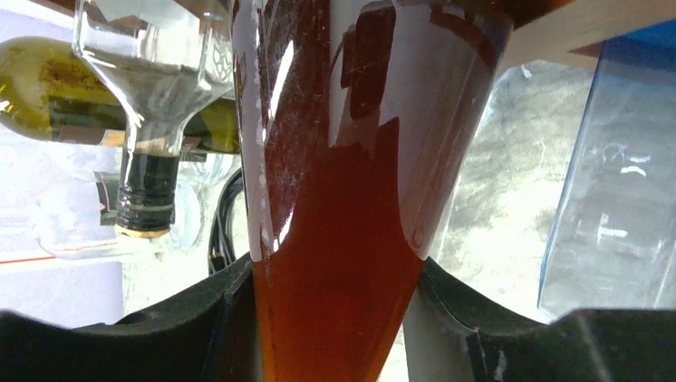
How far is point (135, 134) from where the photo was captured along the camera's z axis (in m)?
0.21

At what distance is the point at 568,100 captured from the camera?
201 millimetres

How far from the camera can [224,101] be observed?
356 mm

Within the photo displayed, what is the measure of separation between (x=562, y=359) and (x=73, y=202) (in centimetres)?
50.8

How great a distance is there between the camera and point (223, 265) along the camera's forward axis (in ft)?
1.52

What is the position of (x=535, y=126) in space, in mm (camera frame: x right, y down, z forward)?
(110, -36, 212)

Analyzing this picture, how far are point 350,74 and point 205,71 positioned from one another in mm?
148

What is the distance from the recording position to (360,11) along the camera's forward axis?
6.9 cm

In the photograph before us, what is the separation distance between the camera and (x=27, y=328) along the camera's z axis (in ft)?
0.12

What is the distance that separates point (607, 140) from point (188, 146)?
0.32 m

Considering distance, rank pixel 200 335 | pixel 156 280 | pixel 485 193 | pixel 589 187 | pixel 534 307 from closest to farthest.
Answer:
pixel 200 335, pixel 589 187, pixel 534 307, pixel 485 193, pixel 156 280

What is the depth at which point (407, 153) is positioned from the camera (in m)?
0.08

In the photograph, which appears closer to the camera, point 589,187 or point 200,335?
point 200,335

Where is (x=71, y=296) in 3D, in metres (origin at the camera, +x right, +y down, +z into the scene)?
(-0.476, 0.189, 0.716)

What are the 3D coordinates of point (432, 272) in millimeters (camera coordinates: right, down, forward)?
(25, 21, 101)

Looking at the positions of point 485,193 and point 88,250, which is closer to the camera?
point 485,193

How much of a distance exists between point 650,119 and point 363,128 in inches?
3.48

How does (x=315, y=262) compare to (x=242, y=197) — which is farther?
(x=242, y=197)

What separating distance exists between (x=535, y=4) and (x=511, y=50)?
0.03 meters

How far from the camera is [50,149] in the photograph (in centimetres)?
38.0

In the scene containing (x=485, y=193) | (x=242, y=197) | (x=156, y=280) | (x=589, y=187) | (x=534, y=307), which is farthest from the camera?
(x=156, y=280)

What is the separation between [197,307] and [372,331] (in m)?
0.04

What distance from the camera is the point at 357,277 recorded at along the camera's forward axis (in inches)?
3.48
